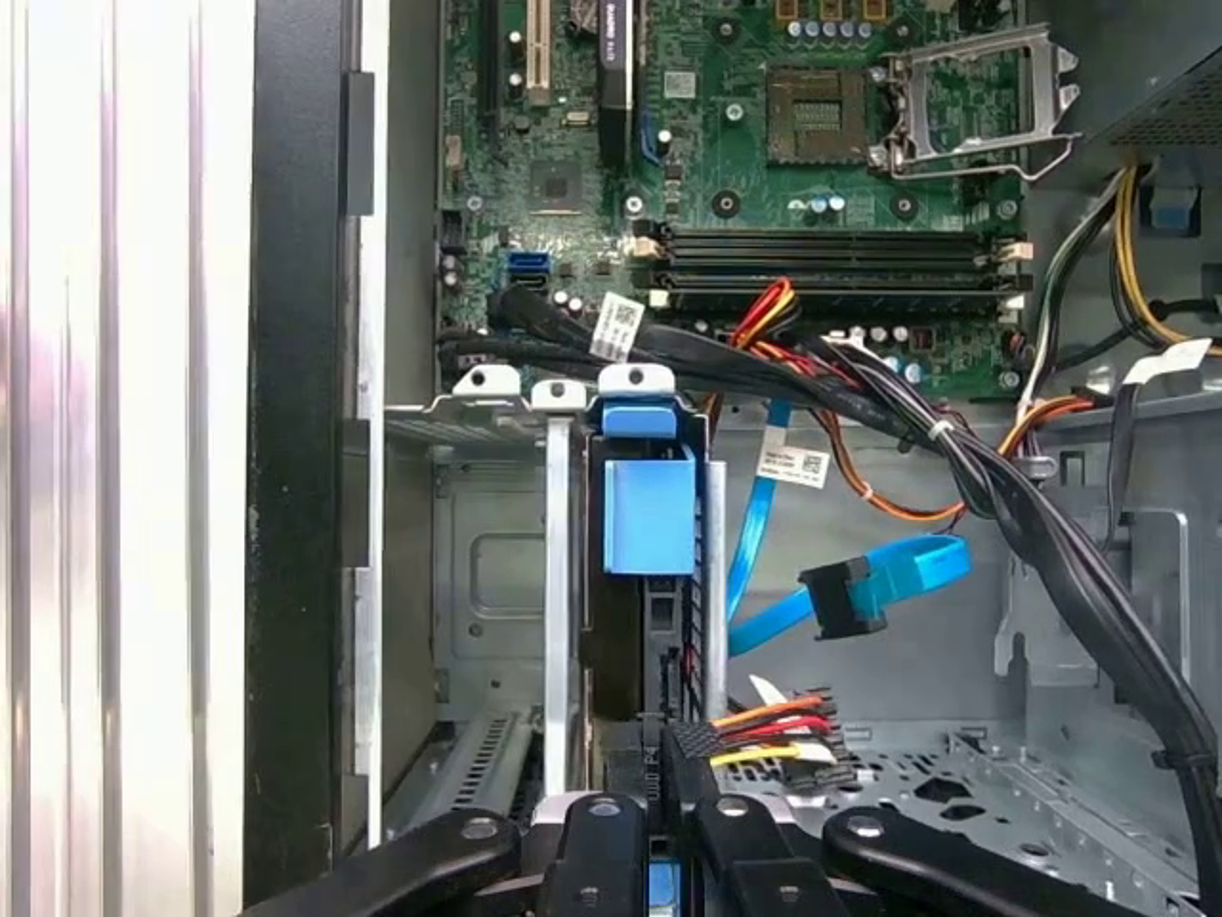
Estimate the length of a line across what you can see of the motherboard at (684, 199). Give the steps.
Real span ≈ 24.3 cm
Edge pixels: (442, 199), (1020, 199)
Apparent span = 1020 - 442 = 578 px
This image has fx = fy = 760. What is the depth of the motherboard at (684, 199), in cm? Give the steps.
Distance = focal length × real span / apparent span = 760 × 24.3 / 578 = 32.0 cm
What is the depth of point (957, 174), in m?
0.307
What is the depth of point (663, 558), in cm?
17.4
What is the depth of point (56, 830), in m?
0.330
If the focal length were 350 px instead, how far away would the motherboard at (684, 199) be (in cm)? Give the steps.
Distance = focal length × real span / apparent span = 350 × 24.3 / 578 = 14.7 cm
